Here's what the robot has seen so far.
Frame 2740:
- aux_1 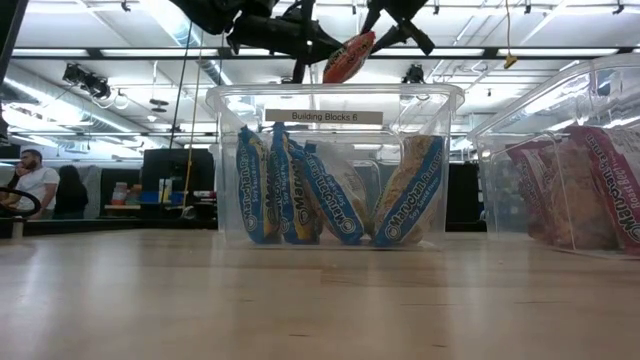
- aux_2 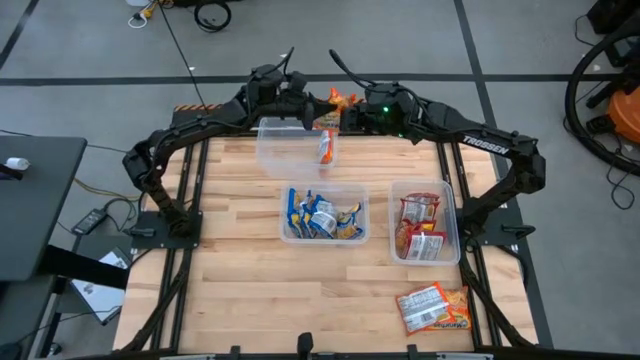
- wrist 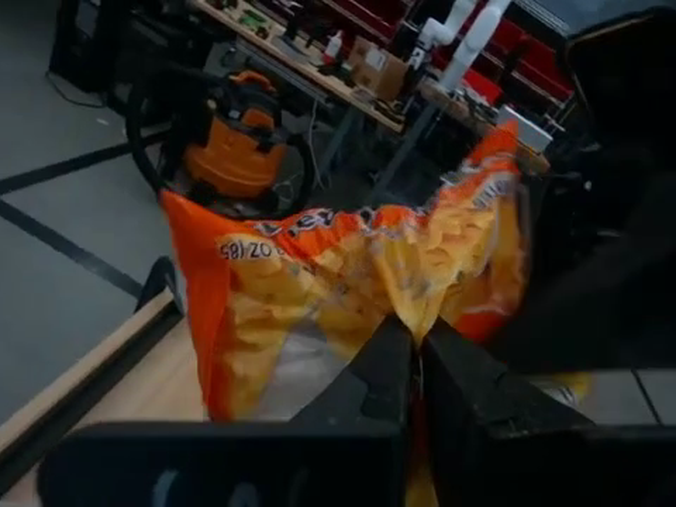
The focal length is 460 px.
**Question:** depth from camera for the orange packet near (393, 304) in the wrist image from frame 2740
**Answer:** 0.3 ft

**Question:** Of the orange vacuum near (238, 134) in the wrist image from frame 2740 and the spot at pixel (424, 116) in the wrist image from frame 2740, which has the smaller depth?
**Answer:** The orange vacuum near (238, 134) in the wrist image from frame 2740

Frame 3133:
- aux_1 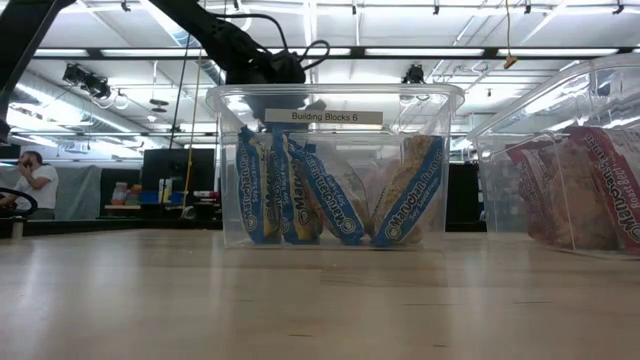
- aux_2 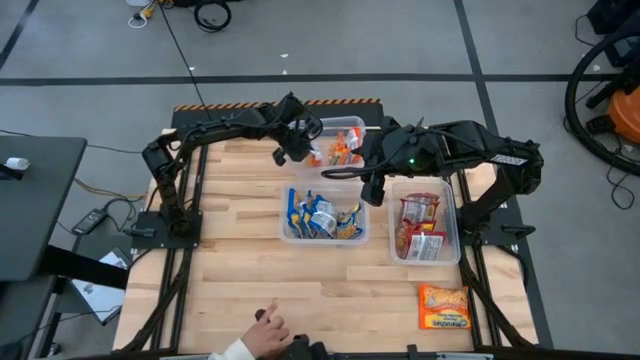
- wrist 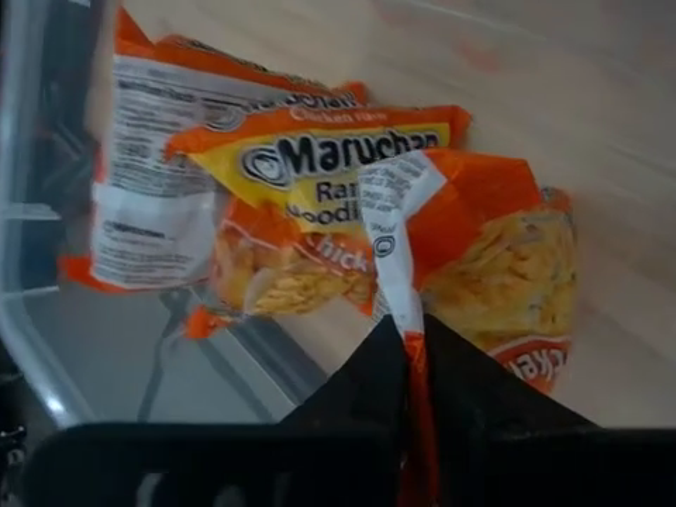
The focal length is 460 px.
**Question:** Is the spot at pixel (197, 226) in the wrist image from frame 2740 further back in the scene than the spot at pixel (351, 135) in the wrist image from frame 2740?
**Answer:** No

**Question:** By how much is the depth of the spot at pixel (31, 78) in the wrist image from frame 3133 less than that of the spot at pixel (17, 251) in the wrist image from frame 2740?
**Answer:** 4.4 ft

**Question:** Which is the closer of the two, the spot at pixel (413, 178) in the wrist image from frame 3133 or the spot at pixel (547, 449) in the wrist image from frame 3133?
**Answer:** The spot at pixel (547, 449) in the wrist image from frame 3133

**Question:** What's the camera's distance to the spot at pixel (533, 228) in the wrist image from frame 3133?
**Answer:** 0.4 ft

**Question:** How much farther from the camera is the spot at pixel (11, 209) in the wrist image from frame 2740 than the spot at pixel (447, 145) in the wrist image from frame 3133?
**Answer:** 4.7 ft

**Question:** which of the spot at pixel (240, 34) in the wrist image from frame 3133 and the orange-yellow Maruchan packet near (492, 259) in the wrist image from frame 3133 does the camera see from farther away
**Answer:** The spot at pixel (240, 34) in the wrist image from frame 3133

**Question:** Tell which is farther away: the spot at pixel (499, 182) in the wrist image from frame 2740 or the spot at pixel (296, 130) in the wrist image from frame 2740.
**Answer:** The spot at pixel (296, 130) in the wrist image from frame 2740

